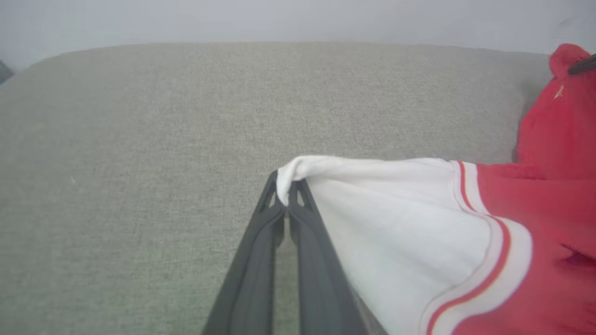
(1) The pale wall at 298,18 and the spot at 98,116: which is further from the camera?
Solution: the pale wall at 298,18
(2) Tell me the distance between the camera and the spot at 442,155. In centimeters, please.
Solution: 19.6 centimetres
(3) Looking at this photo, what's the depth of the spot at 165,198, in centimeters?
Solution: 15.5 centimetres
(4) How far from the camera would you say the spot at 180,196 is, in centimeters?
Solution: 15.7 centimetres
